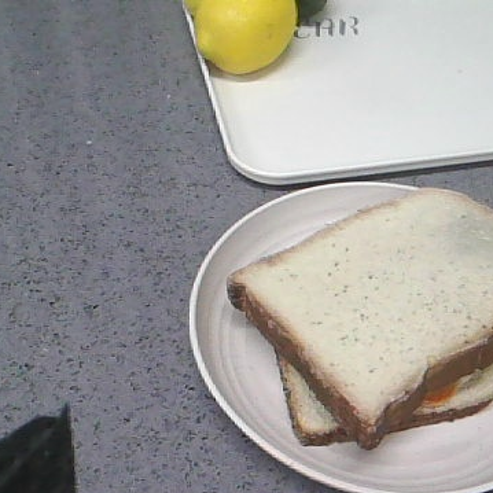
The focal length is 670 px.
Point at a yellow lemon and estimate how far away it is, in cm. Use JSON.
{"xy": [242, 35], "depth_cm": 47.6}
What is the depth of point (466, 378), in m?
0.320
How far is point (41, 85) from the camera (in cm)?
48.8
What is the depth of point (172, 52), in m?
0.529
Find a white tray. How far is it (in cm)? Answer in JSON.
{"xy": [389, 85], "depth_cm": 51.8}
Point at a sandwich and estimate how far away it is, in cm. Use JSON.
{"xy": [407, 295], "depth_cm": 31.0}
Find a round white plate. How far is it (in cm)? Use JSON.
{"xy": [468, 456], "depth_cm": 31.0}
